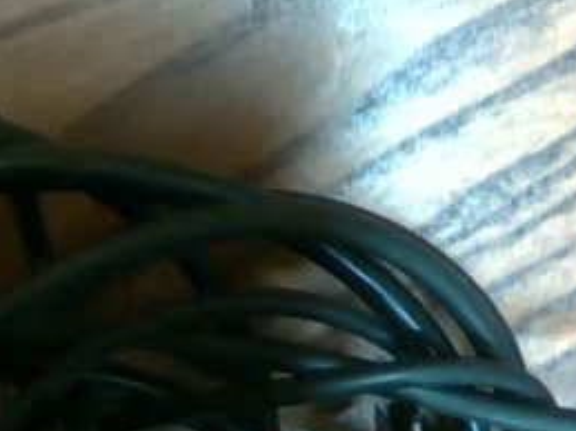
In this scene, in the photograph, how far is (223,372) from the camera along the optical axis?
100mm

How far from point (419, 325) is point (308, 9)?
46mm

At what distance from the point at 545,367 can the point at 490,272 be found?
1.7 cm

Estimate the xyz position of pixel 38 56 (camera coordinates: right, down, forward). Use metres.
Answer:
(-0.034, -0.022, 0.097)

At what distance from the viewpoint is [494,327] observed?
0.332 feet

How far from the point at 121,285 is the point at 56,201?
1.5cm

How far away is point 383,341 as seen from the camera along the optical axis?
0.101 metres

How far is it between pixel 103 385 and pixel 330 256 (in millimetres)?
35

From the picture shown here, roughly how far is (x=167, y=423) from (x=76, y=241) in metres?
0.028

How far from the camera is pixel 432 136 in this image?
0.104 metres

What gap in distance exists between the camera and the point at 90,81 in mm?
98

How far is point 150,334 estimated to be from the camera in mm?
97

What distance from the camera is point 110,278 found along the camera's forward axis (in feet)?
0.315

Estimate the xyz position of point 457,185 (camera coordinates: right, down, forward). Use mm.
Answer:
(24, -4, 106)

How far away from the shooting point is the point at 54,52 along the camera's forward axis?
0.097m

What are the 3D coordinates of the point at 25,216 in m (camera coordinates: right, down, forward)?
(-0.036, 0.000, 0.097)

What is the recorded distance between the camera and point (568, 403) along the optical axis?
11.3 centimetres

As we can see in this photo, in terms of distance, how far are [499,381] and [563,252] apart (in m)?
0.023
